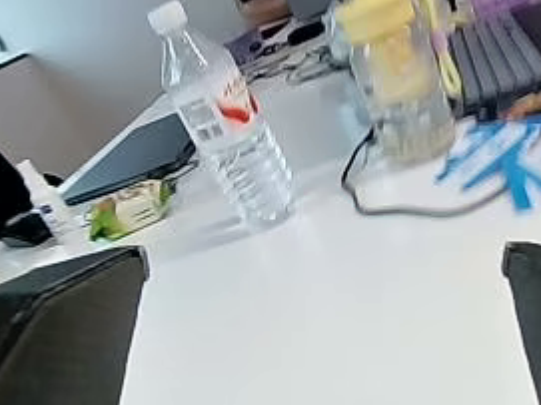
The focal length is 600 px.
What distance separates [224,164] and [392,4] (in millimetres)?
215

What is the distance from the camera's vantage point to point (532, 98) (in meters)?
0.605

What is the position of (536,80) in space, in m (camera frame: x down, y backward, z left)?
(-0.134, -0.642, -0.291)

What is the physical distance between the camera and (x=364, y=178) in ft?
2.058

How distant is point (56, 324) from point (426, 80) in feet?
1.780

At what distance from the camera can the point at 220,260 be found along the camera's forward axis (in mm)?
601

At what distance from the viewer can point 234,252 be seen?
606 millimetres

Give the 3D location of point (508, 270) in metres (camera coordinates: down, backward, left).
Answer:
(0.012, -0.101, -0.041)

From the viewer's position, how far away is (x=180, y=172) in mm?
928

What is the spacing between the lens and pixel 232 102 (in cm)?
56.6

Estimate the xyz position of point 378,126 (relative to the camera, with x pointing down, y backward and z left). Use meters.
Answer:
(-0.078, -0.616, -0.111)

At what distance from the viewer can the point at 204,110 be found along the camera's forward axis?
567 mm

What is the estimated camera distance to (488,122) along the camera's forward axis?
0.602 m

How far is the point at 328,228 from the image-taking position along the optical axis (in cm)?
56.2
